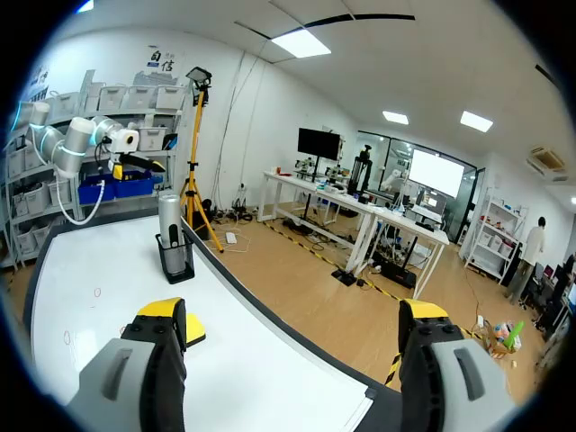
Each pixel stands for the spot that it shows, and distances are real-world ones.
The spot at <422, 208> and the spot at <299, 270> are 4.8 ft apart.
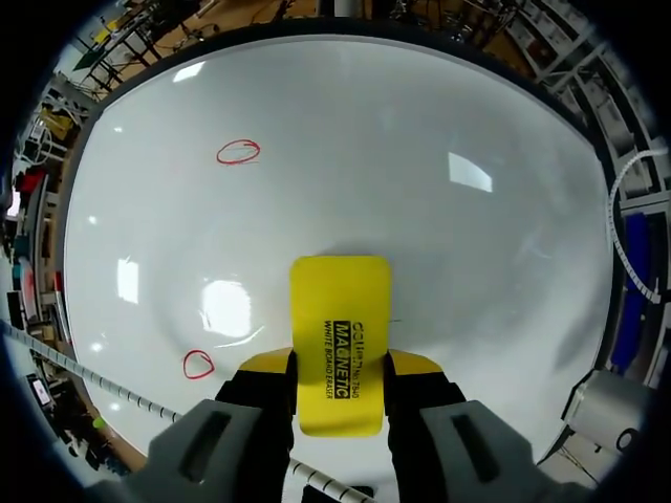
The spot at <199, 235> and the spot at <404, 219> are 0.5 ft apart.
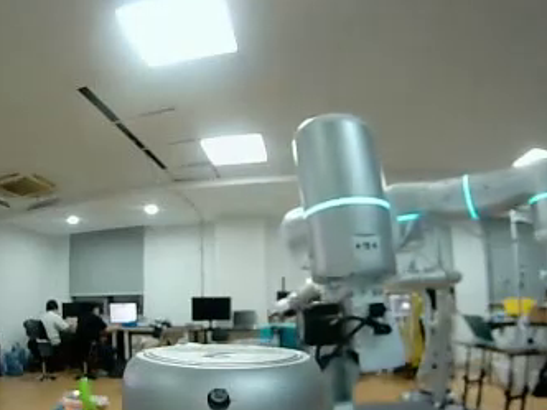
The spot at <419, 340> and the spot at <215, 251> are 10.3 ft apart.
